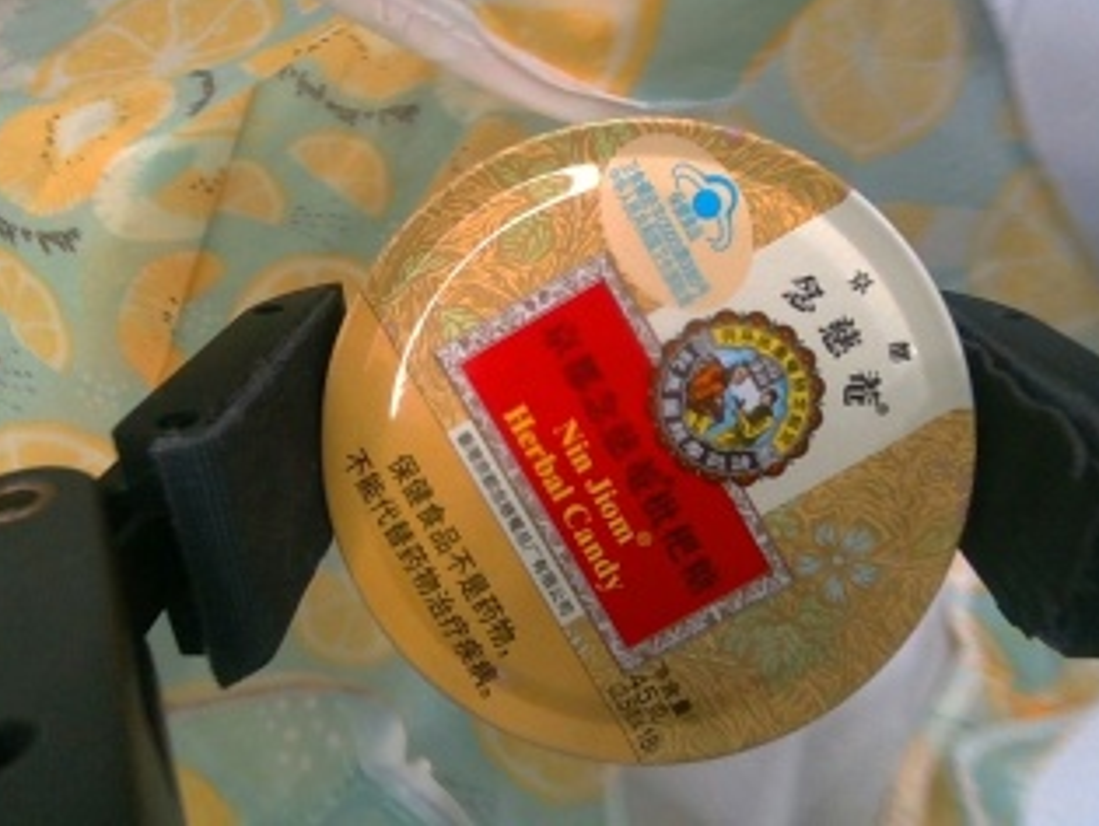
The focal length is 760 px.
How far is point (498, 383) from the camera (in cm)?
7.3
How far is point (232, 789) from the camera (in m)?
0.17
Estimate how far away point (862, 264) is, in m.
0.07
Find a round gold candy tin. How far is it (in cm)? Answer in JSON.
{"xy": [652, 411], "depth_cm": 7.2}
